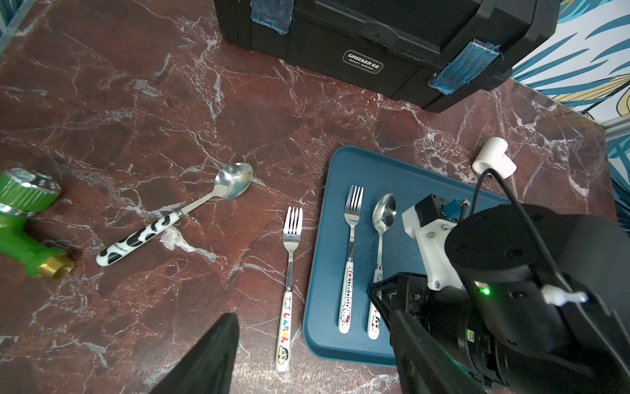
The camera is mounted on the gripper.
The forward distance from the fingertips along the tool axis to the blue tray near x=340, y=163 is 25.4 cm.
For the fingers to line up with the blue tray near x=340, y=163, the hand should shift 3.9 cm right.
